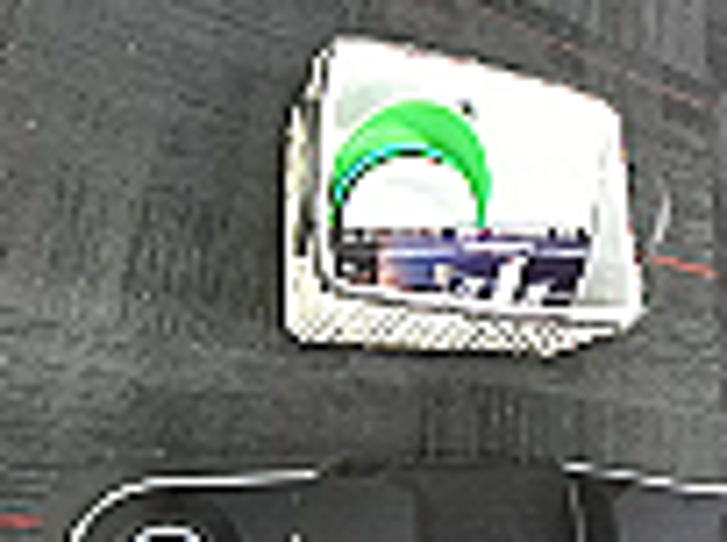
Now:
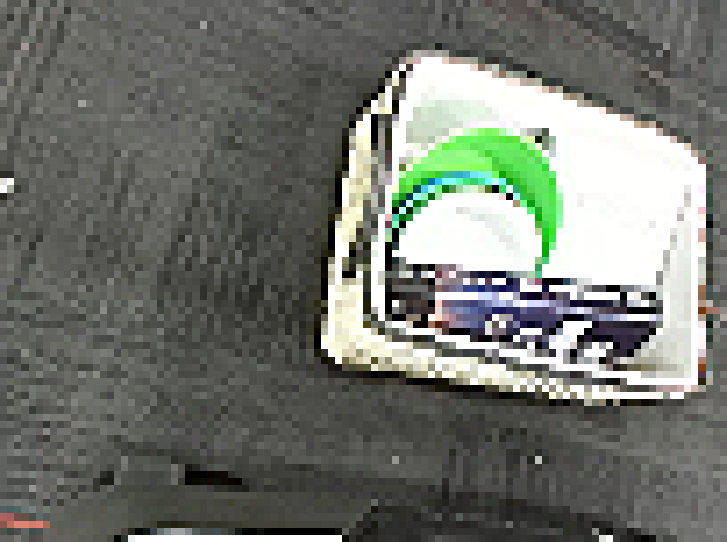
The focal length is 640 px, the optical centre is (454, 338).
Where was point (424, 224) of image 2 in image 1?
[364, 193]
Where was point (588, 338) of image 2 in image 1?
[528, 280]
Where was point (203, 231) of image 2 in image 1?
[159, 233]
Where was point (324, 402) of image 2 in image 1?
[296, 379]
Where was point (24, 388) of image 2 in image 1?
[8, 395]
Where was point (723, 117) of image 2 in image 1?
[639, 80]
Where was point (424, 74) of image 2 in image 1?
[345, 59]
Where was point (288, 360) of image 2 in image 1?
[255, 343]
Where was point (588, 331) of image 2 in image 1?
[524, 269]
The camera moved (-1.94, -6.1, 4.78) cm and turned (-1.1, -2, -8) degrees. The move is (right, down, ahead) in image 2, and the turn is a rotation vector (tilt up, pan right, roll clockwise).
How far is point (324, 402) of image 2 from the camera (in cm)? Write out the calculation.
Same point in image 1: (296, 379)
Lens distortion: small
Without the rotation = (296, 379) rotated by (1.1, 2, 8) degrees = (316, 346)
Disparity in y = 346 − 402 = -56 px
Pixels from centre = 346 − 338 = 8 px
Depth = (focal length × move down − pixels from centre × move ahead) ÷ disparity = (640 × (-6.1) − 8 × 4.78) ÷ (-56) = (-3904 − 38.24) ÷ (-56) = -3942.24 ÷ (-56) = 70.4 cm
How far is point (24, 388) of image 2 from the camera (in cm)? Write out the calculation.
Same point in image 1: (8, 395)
Lens distortion: small
Without the rotation = (8, 395) rotated by (1.1, 2, 8) degrees = (38, 322)
Disparity in y = 322 − 388 = -66 px
Pixels from centre = 322 − 338 = -16 px
Depth = (focal length × move down − pixels from centre × move ahead) ÷ disparity = (640 × (-6.1) − (-16) × 4.78) ÷ (-66) = (-3904 − (-76.48)) ÷ (-66) = -3827.52 ÷ (-66) = 58.0 cm
